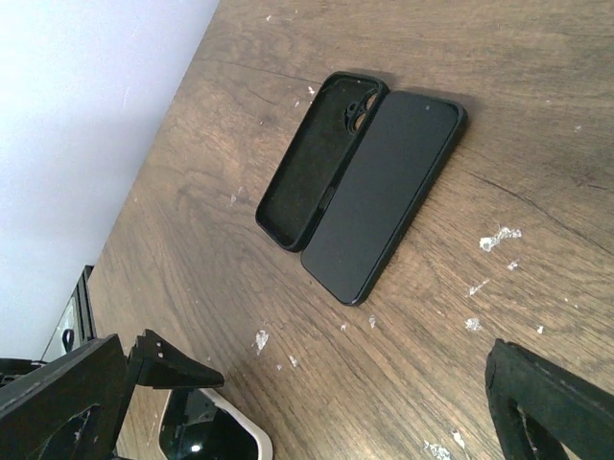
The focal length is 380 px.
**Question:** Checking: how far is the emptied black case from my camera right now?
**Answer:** That's 31.9 centimeters.

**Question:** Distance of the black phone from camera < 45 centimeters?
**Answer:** yes

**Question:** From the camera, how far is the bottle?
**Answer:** I don't see the bottle anywhere in the frame.

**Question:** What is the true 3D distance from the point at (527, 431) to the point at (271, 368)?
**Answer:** About 23.4 centimeters, straight-line.

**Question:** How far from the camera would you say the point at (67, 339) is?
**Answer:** Roughly 69.6 centimeters from the viewpoint.

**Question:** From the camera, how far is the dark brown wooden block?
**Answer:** I can't answer that: there isn't a dark brown wooden block in the photo.

